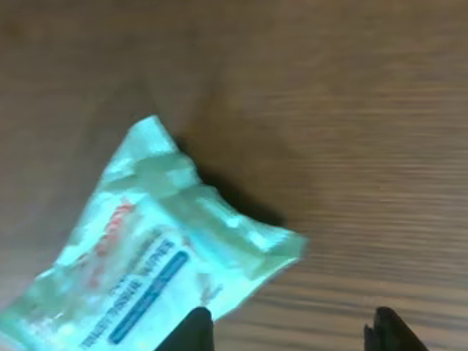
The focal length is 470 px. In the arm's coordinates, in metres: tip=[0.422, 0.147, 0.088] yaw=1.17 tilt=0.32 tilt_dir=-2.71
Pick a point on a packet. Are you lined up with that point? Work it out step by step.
Packet: pixel (164, 255)
Going straight down, the gripper lands at: (342, 202)
Error right in the picture ≈ -0.061 m
Error up in the picture ≈ -0.016 m
Picture right, in the arm's axes = (cos(yaw), sin(yaw)) = (cos(1.17), sin(1.17)) = (0.390, 0.921)
Picture up, in the arm's axes = (-sin(yaw), cos(yaw)) = (-0.921, 0.390)
Move = error right × picture right + error up × picture up = -0.061 × (0.390, 0.921) + (-0.016) × (-0.921, 0.390) = (-0.009, -0.062) m
Target = tip + move = (0.422, 0.147) + (-0.009, -0.062) = (0.413, 0.085) m
Length of the move = √((-0.009)² + (-0.062)²) = 0.063 m
Lined up (within 0.02 m)? 0.063 ≥ 0.02, so no
